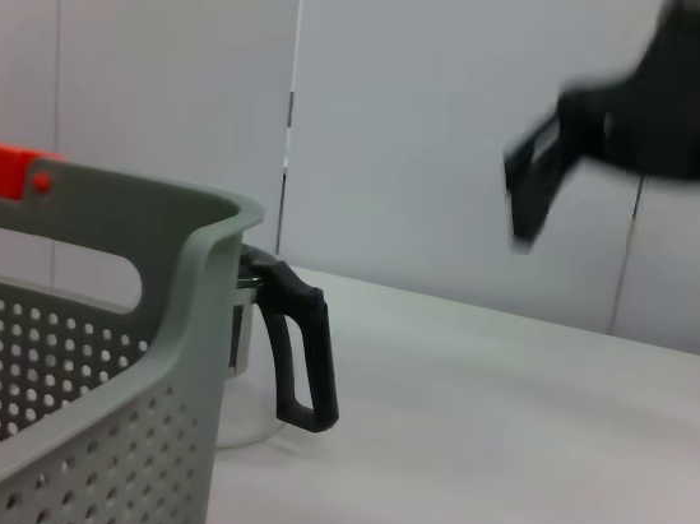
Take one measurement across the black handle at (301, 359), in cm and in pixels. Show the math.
Actual size: about 11.1 cm
Edge pixels: (281, 261), (317, 432)
Size in the image = sqrt((317 - 281)^2 + (432 - 261)^2) = 175 px
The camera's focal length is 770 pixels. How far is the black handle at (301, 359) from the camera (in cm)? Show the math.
Depth = focal length * actual size / size in the image = 770 * 11.1 / 175 = 48.8 cm
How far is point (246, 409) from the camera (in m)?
0.548
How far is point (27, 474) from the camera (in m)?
0.192
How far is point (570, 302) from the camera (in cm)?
85.0
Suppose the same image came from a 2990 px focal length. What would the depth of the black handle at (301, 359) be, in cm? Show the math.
Depth = focal length * actual size / size in the image = 2990 * 11.1 / 175 = 189.7 cm
